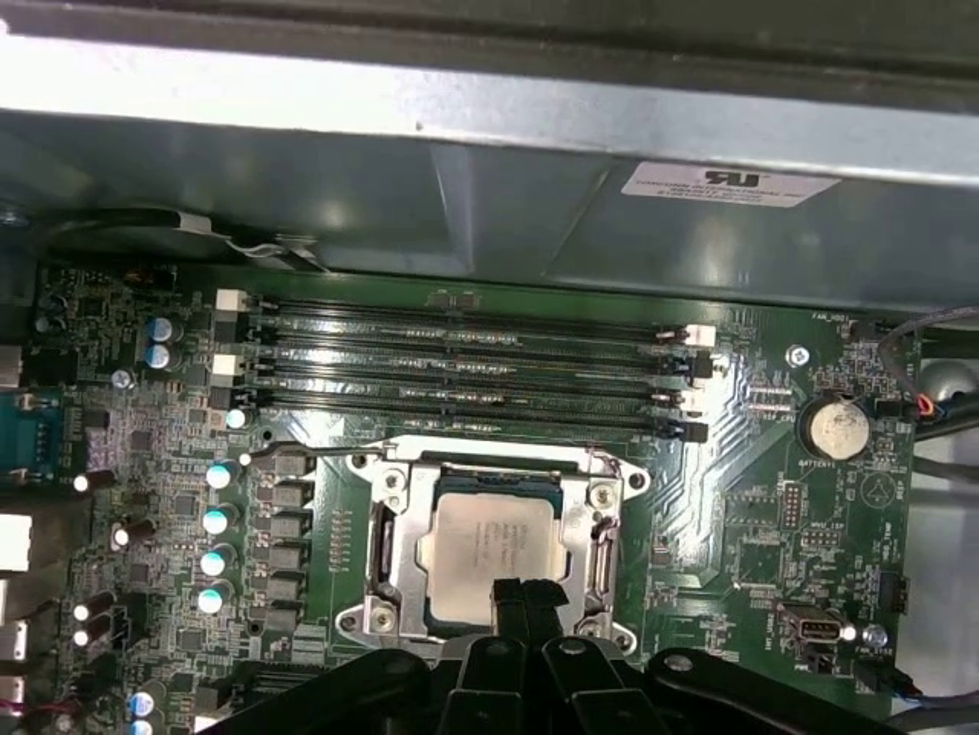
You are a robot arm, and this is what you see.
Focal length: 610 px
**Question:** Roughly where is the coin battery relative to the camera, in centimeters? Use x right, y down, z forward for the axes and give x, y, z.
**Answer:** (11.5, 1.9, 20.2)

